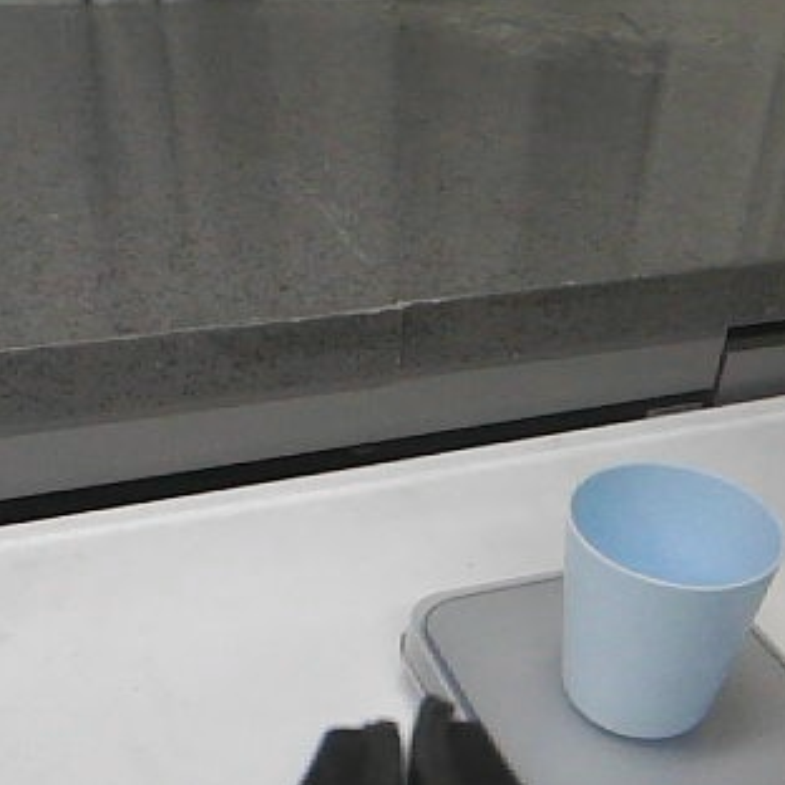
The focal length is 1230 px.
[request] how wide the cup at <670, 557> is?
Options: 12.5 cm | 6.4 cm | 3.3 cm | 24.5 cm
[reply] 6.4 cm
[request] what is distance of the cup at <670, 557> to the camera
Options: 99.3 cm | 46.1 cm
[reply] 46.1 cm
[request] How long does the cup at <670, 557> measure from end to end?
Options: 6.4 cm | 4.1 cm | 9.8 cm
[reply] 9.8 cm
